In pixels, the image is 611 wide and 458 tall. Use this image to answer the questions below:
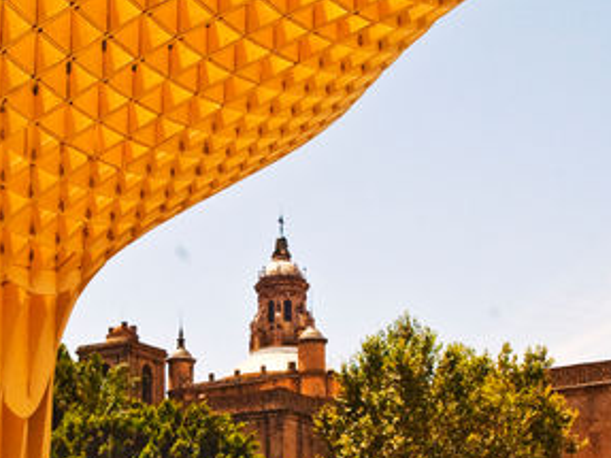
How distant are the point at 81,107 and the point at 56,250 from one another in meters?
6.54

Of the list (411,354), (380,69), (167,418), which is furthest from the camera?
(167,418)

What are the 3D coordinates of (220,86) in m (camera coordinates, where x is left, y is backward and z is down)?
(2.07, -33.31, -3.46)

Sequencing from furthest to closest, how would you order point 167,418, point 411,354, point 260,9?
point 167,418
point 411,354
point 260,9

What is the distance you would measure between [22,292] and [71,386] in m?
20.8

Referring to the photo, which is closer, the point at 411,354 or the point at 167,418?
the point at 411,354

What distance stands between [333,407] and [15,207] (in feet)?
61.6

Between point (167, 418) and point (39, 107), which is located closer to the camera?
point (39, 107)

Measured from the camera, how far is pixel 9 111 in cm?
3277

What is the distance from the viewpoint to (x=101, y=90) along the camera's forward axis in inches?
1278

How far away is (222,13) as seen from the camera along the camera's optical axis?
97.6 ft

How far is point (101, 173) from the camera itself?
35.7 m

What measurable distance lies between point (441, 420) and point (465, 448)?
142 cm

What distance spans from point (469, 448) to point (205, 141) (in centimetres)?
1804

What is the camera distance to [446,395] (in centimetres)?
4877

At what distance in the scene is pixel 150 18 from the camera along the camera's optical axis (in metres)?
29.8

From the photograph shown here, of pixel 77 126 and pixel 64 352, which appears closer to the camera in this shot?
pixel 77 126

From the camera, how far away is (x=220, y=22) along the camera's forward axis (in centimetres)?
3020

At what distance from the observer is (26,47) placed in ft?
100

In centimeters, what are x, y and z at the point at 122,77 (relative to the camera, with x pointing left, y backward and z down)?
(429, -3201, -354)

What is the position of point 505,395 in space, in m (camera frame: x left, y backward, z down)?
(-7.72, -53.18, 6.43)

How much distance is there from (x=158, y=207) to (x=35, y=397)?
6595 mm

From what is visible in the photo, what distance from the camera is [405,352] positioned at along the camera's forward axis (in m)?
48.6
